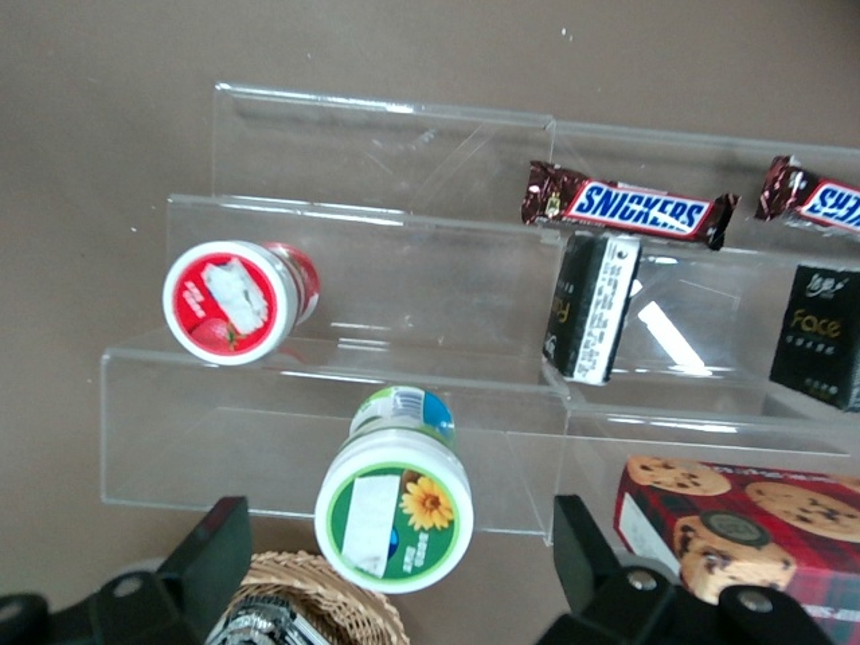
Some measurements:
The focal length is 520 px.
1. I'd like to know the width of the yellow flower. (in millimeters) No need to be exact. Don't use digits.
Fourteen millimetres
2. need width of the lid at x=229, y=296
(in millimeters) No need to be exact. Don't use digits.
Fifty-seven millimetres
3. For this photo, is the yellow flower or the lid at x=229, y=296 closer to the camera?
The yellow flower
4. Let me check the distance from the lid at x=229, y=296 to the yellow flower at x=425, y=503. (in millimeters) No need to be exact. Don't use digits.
One hundred twenty-two millimetres
